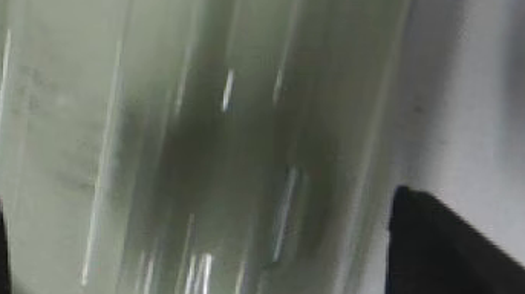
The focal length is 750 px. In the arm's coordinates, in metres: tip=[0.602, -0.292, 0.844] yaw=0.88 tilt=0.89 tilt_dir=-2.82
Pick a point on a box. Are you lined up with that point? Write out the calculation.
Box: at (169, 130)
Going straight down, the gripper lands at: (195, 244)
Offset right in the image ≈ -0.003 m
Offset up in the image ≈ 0.018 m
Image right, in the arm's axes = (cos(yaw), sin(yaw)) = (cos(0.88), sin(0.88)) = (0.637, 0.771)
Image up, in the arm's axes = (-sin(yaw), cos(yaw)) = (-0.771, 0.637)
Move = offset right × image right + offset up × image up = -0.003 × (0.637, 0.771) + 0.018 × (-0.771, 0.637) = (-0.016, 0.009) m
Target = tip + move = (0.602, -0.292) + (-0.016, 0.009) = (0.586, -0.283) m
Length of the move = √((-0.016)² + 0.009²) = 0.018 m
Lined up (within 0.02 m)? 0.018 < 0.02, so yes
